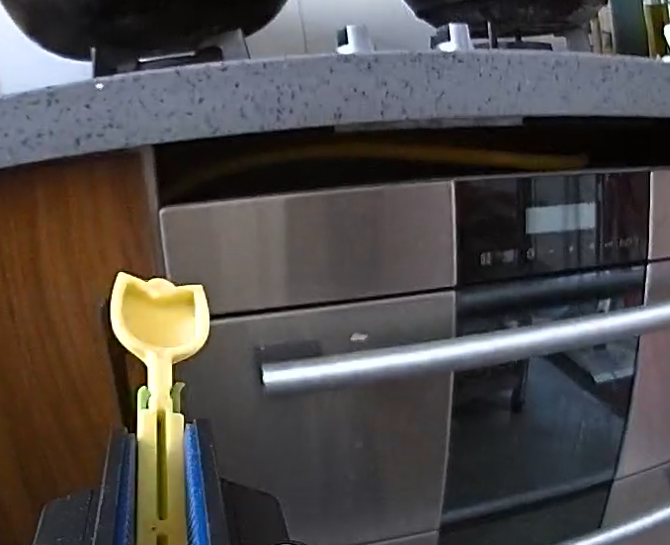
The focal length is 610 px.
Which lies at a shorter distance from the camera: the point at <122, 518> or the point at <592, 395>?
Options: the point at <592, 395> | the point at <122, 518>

the point at <122, 518>

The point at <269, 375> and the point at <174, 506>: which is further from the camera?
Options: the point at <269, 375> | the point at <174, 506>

the point at <269, 375>

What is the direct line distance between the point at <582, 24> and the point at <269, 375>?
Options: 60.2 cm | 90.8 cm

60.2 cm

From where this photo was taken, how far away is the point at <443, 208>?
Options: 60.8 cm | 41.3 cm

41.3 cm

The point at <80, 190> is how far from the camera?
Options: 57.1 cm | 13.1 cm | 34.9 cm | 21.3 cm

34.9 cm

